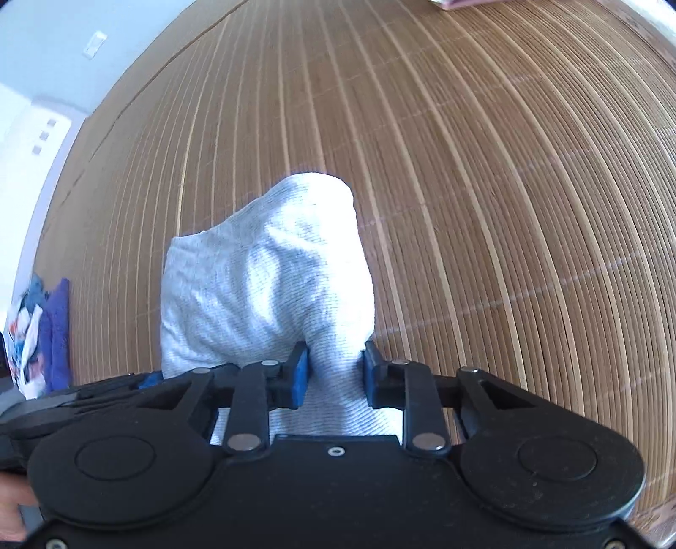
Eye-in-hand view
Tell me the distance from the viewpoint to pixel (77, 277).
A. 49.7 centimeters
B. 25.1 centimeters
A
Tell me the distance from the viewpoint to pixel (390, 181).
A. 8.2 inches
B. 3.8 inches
A
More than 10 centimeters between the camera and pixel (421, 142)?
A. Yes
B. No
A
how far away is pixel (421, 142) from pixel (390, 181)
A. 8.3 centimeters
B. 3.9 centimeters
B
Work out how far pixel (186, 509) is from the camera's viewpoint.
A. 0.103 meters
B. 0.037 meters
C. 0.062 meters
B
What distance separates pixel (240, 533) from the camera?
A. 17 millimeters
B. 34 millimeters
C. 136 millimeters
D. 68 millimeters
B
